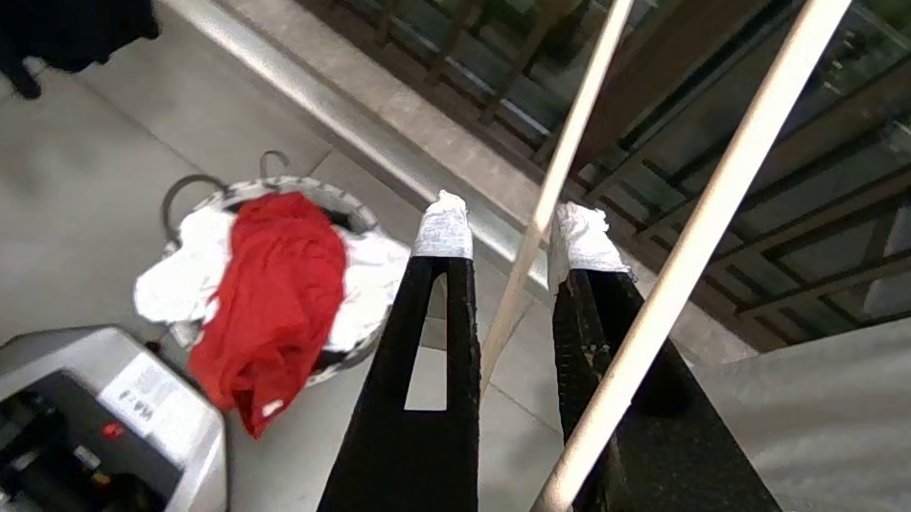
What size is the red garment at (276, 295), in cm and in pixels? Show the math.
Physical size ≈ 37.4 cm
Edge pixels: (239, 411), (307, 200)
Size in the image = √((307 - 239)² + (411 - 200)²) = 222 px
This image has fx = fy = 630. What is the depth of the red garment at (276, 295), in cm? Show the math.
Distance from the camera = focal length · physical size / size in the image = 630 · 37.4 / 222 = 106.1 cm
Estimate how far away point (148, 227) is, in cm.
138.3
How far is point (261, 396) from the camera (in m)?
1.03
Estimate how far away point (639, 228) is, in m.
1.28
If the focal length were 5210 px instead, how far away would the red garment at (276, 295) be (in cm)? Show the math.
Distance from the camera = focal length · physical size / size in the image = 5210 · 37.4 / 222 = 877.7 cm
